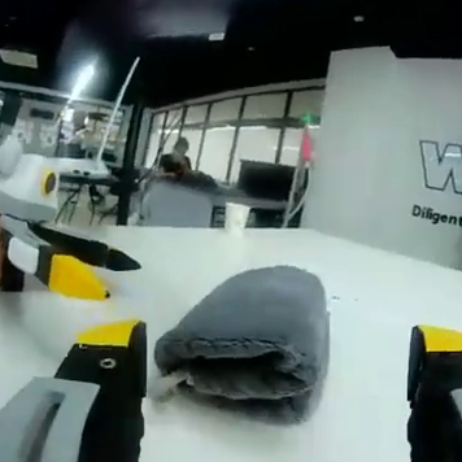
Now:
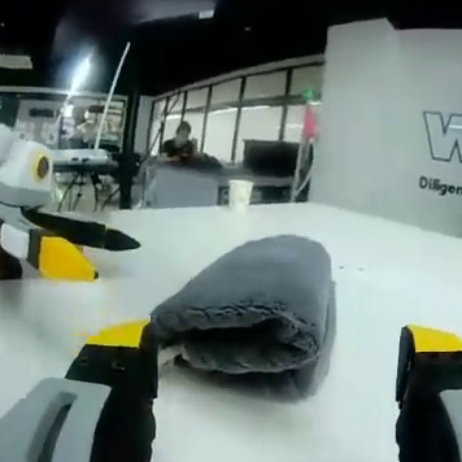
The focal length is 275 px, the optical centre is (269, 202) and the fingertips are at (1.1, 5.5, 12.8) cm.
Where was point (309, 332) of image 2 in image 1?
[309, 365]
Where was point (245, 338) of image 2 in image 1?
[248, 366]
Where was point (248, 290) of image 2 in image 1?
[254, 322]
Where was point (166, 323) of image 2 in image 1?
[172, 350]
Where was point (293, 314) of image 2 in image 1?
[294, 348]
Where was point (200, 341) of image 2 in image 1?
[205, 368]
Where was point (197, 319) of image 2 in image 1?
[204, 349]
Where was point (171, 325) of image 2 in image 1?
[178, 351]
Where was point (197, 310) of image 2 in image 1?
[205, 341]
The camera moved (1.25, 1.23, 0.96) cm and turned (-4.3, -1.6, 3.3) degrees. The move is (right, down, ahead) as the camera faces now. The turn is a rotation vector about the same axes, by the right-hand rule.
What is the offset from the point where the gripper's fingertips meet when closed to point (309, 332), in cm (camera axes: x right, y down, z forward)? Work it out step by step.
Same point in image 1: (309, 365)
Lens distortion: too large to triangulate
Depth ≈ 13.3 cm
Right of the camera ≈ 2.1 cm
Down from the camera ≈ 6.9 cm
Offset = (right, down, depth) − fingertips = (2.1, 6.9, 13.3) − (1.1, 5.5, 12.8) = (1.0, 1.4, 0.5) cm
Would the fingertips close on that exact spot? maybe
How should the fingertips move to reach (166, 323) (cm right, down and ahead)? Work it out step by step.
Same point in image 1: (172, 350)
Lens distortion: noticeable, but triangulation still works here
Corrected for the turn = (172, 350) rotated by (4.3, 1.6, -3.3) degrees = (192, 328)
Disparity in x = 192 − 166 = 26 px
Pixels from centre = 192 − 269 = -77 px
Depth = (focal length × move right − pixels from centre × move ahead) / disparity = (275 × 1.25 − (-77) × 0.96) / 26 = (343.75 − (-73.92)) / 26 = 417.67 / 26 = 16.1 cm
Right of the camera ≈ -6.8 cm
Down from the camera ≈ 8.0 cm
Offset = (right, down, depth) − fingertips = (-6.8, 8.0, 16.1) − (1.1, 5.5, 12.8) = (-7.9, 2.5, 3.3) cm
Would the fingertips close on that exact spot? no
